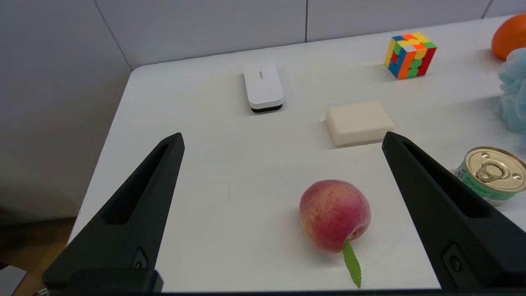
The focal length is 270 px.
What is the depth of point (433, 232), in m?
0.086
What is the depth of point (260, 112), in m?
0.459
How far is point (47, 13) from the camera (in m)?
0.494
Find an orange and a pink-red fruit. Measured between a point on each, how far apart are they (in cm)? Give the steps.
Orange: pixel (509, 37), depth: about 45.7 cm
Pink-red fruit: pixel (335, 214), depth: about 25.5 cm
Gap in the image plane: about 44.0 cm
Depth gap = 45.7 - 25.5 = 20.2 cm
Straight-line distance = sqrt(gap in the image plane^2 + depth gap^2) = sqrt(44.0^2 + 20.2^2) = 48.4 cm
